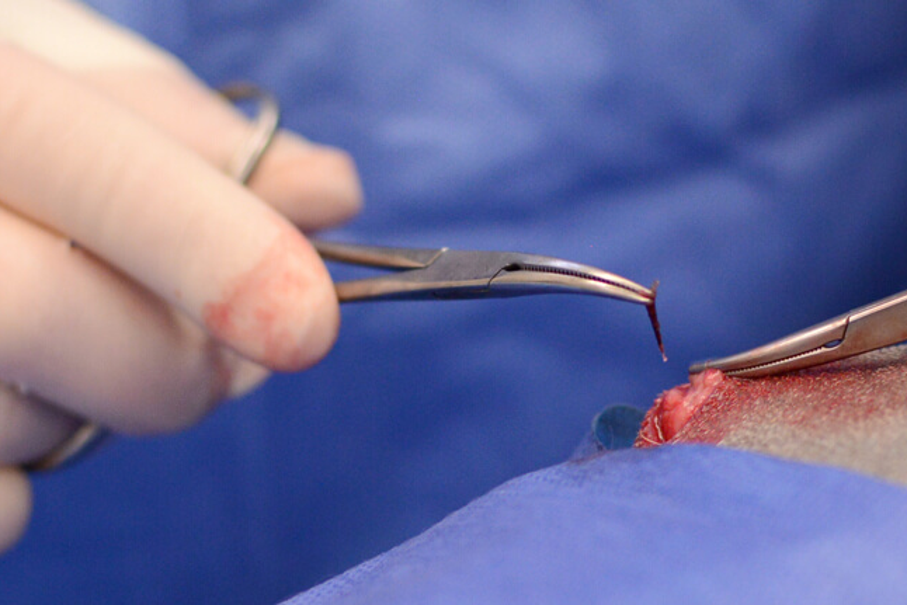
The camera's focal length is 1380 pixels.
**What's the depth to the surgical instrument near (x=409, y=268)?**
around 232 mm

